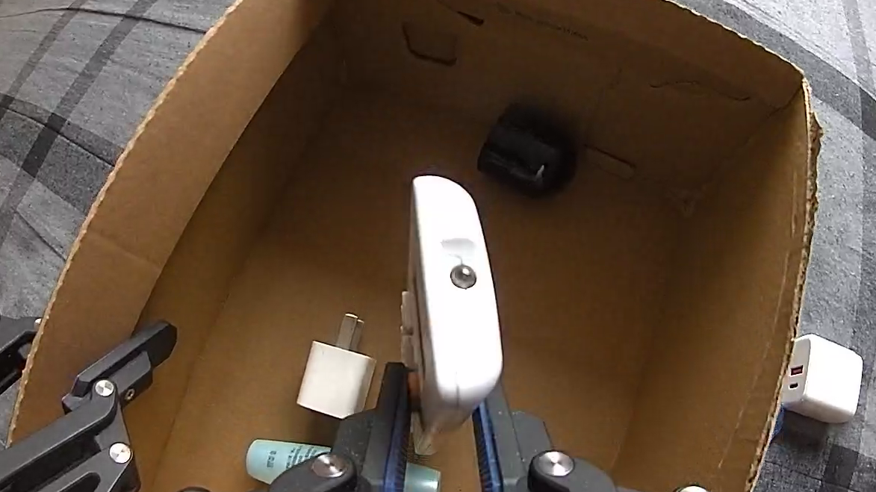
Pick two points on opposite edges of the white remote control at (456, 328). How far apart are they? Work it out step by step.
Real span: about 5.0 cm
Opposite edges: (438, 176), (467, 416)
Span in pixels = sqrt((467 - 438)^2 + (416 - 176)^2) = 242 px
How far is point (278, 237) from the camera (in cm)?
23.3
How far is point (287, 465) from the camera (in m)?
0.177
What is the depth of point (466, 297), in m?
0.086
